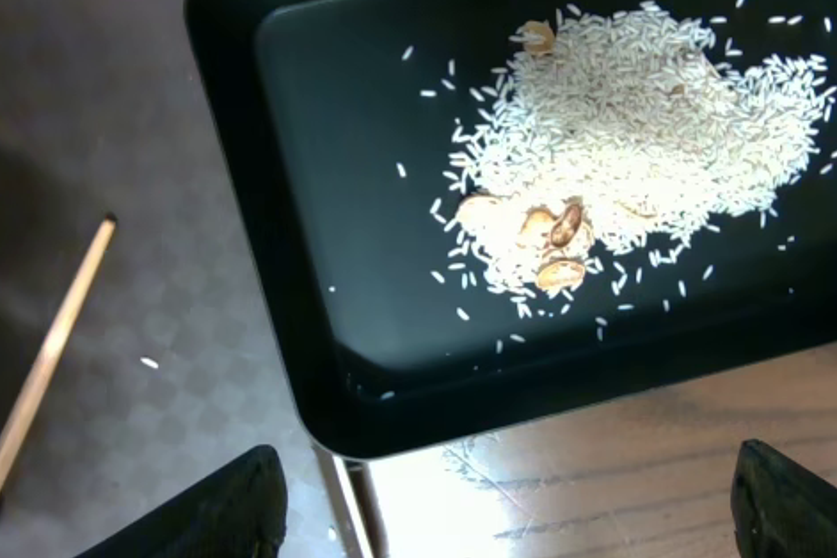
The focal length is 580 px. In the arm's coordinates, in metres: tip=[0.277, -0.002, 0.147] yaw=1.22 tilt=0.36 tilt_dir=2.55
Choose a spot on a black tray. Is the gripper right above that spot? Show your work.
Black tray: pixel (302, 31)
Spot straight below the gripper: (466, 336)
Offset right in the picture ≈ -0.066 m
Offset up in the picture ≈ 0.125 m
Picture right, in the arm's axes = (cos(yaw), sin(yaw)) = (cos(1.22), sin(1.22)) = (0.344, 0.939)
Picture up, in the arm's axes = (-sin(yaw), cos(yaw)) = (-0.939, 0.344)
Move = offset right × picture right + offset up × picture up = -0.066 × (0.344, 0.939) + 0.125 × (-0.939, 0.344) = (-0.140, -0.019) m
New position = tip + move = (0.277, -0.002) + (-0.140, -0.019) = (0.137, -0.021) m
Length of the move = √((-0.140)² + (-0.019)²) = 0.141 m
Lined up (within 0.02 m)? 0.141 ≥ 0.02, so no
